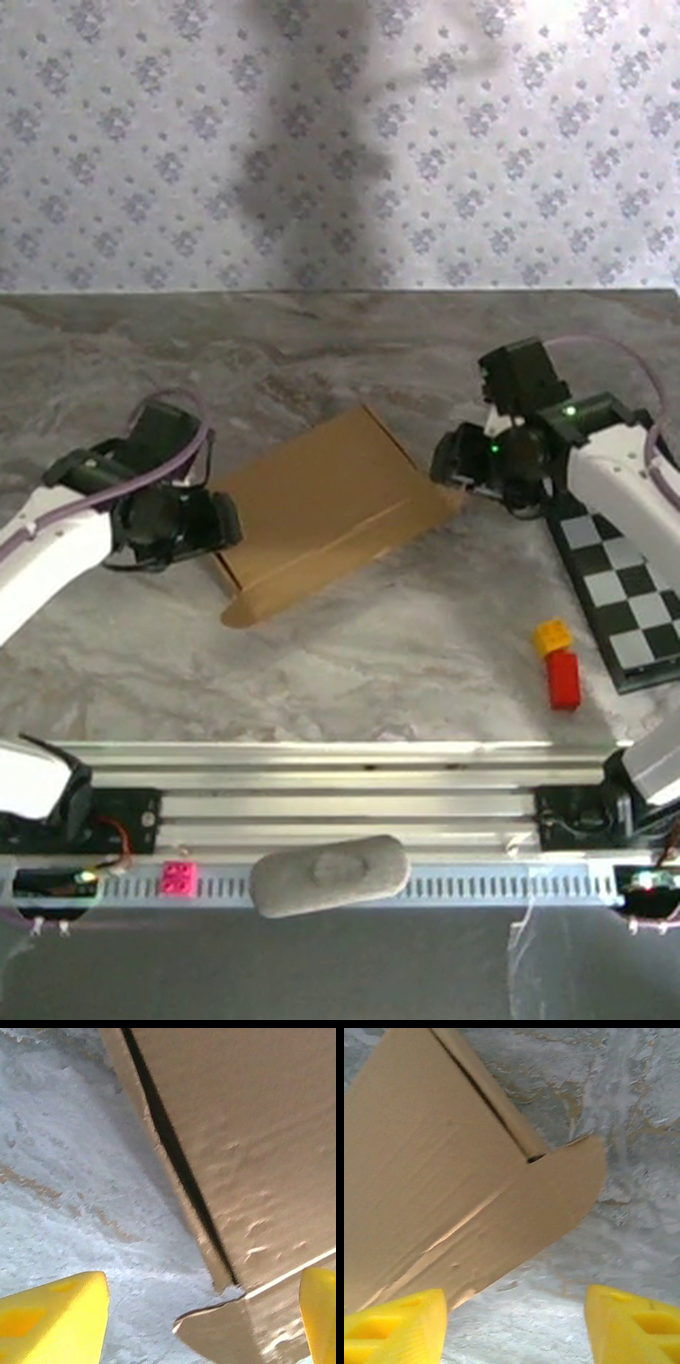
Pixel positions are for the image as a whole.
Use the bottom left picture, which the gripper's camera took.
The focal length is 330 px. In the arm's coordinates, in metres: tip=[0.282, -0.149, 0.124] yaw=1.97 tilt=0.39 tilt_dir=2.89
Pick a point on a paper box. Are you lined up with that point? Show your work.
Paper box: pixel (303, 1114)
Going straight down, the gripper lands at: (157, 1198)
Gap right in the picture: about 0.061 m
Gap up in the picture: about 0.049 m
Picture right, in the arm's axes = (cos(yaw), sin(yaw)) = (cos(1.97), sin(1.97)) = (-0.389, 0.921)
Picture up, in the arm's axes = (-sin(yaw), cos(yaw)) = (-0.921, -0.389)
Move = gap right * picture right + gap up * picture up = 0.061 * (-0.389, 0.921) + 0.049 * (-0.921, -0.389) = (-0.069, 0.037) m
New position = tip + move = (0.282, -0.149) + (-0.069, 0.037) = (0.213, -0.112) m
Distance to move = sqrt((-0.069)^2 + 0.037^2) = 0.078 m
Lined up (within 0.02 m)? 0.078 >= 0.02, so no
